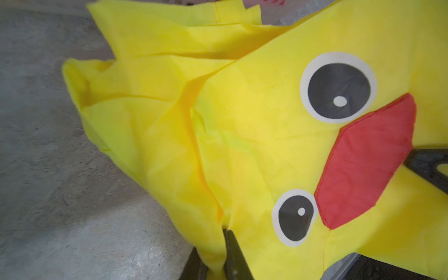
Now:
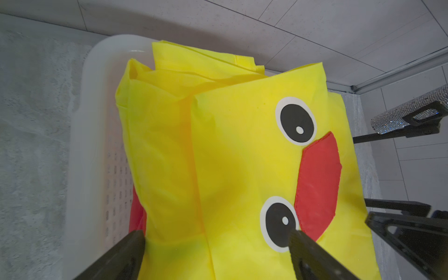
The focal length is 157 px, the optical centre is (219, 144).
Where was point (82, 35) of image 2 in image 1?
out of view
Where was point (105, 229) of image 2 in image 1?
out of view
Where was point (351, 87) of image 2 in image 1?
out of view
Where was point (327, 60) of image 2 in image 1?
out of view
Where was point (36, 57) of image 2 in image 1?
out of view
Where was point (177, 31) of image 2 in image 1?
out of view
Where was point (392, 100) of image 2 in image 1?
out of view
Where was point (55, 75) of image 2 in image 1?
out of view
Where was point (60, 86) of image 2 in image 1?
out of view
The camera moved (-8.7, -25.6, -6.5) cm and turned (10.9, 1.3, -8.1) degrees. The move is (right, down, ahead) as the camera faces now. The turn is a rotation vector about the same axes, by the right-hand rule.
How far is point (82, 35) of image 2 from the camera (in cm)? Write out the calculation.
In image 1: out of view, so can't triangulate
Estimated depth ≈ 20.4 cm
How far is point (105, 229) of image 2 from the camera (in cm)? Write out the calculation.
In image 1: out of view, so can't triangulate
Estimated depth ≈ 10.6 cm
